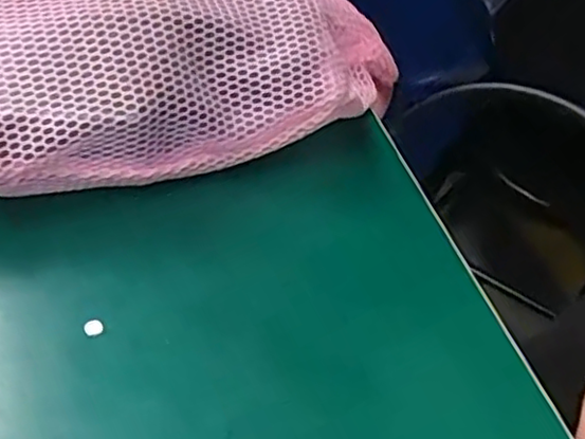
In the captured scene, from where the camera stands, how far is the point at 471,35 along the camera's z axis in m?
1.12

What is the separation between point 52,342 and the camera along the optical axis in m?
0.27

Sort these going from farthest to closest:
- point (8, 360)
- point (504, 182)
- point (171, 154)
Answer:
1. point (504, 182)
2. point (171, 154)
3. point (8, 360)

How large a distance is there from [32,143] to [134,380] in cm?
9.9

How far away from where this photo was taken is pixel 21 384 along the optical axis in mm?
255

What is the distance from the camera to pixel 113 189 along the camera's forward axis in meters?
0.32

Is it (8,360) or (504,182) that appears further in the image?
(504,182)

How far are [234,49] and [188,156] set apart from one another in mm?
49

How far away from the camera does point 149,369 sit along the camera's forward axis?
26.6cm

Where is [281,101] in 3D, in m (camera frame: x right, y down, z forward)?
(-0.005, -0.051, 0.315)

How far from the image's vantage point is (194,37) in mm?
301

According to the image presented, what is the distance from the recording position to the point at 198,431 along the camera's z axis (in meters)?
0.25

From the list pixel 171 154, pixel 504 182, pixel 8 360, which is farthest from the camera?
pixel 504 182

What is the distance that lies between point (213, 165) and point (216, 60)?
0.05m

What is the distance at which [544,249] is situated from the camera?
978mm

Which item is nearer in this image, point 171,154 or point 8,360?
point 8,360

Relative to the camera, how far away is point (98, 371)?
26.2 centimetres

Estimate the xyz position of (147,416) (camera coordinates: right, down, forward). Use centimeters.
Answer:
(-5.2, 7.0, 25.4)

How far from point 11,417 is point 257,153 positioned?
15.1cm

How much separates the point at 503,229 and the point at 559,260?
8.2cm

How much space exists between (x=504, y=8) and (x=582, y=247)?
35.6 cm

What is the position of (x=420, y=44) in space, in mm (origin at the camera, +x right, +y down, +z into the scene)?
(191, -262, 1115)
